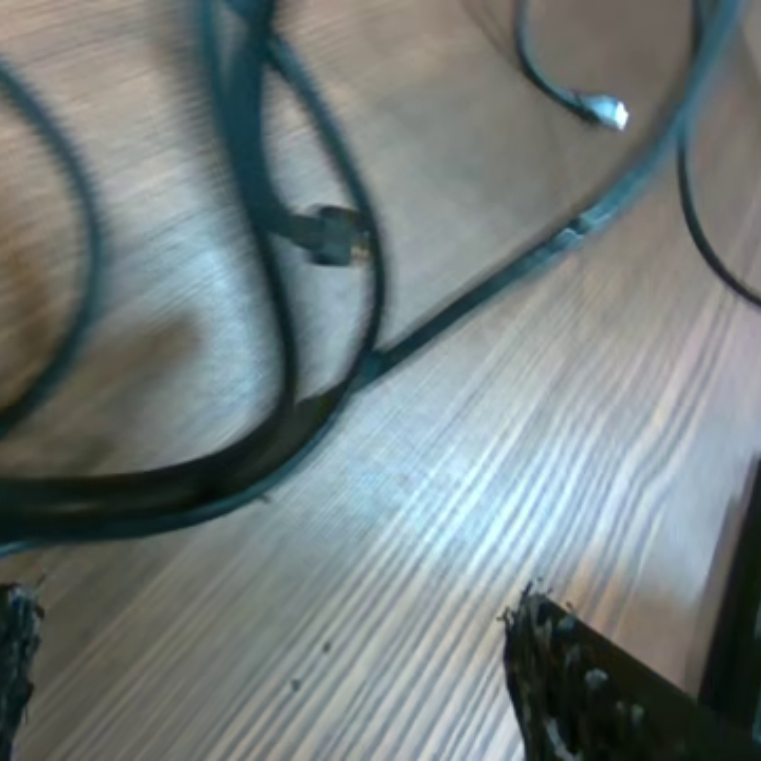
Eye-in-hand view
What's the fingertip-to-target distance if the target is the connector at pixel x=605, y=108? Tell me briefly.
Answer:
The connector at pixel x=605, y=108 is 42.8 cm away.
